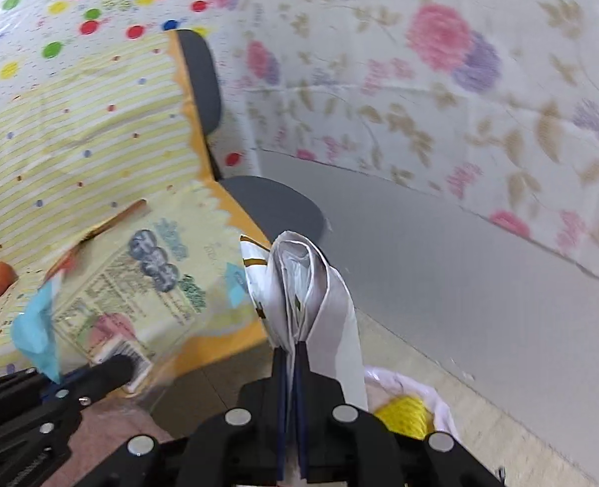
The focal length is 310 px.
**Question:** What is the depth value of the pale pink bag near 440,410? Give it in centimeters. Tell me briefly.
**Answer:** Approximately 31.3 cm.

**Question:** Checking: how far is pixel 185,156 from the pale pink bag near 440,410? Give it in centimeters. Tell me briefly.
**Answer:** That's roughly 60.2 cm.

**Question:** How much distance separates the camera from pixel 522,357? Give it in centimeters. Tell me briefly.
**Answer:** Close to 43.1 cm.

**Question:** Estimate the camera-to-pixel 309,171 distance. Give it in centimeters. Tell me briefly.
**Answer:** I'd estimate 75.9 cm.

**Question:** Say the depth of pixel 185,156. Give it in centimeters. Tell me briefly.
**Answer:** It's about 56.0 cm away.

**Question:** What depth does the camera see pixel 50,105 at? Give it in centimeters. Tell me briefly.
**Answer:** Around 40.5 cm.

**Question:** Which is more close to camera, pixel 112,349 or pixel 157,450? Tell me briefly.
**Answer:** Pixel 157,450 is closest.

